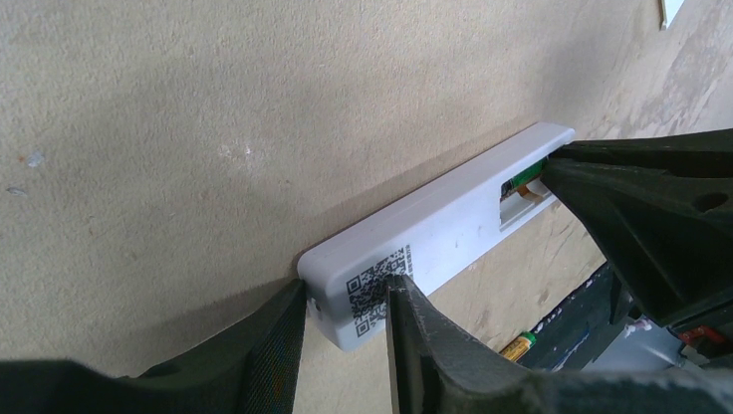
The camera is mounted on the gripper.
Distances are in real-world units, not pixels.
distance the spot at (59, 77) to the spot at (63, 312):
2 in
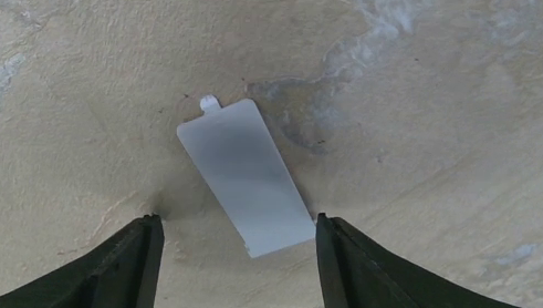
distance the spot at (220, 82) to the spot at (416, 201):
3 in
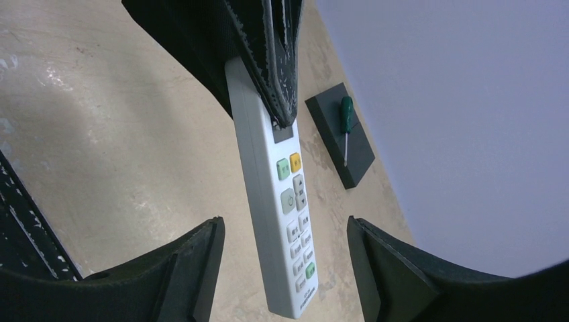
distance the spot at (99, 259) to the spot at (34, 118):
5 in
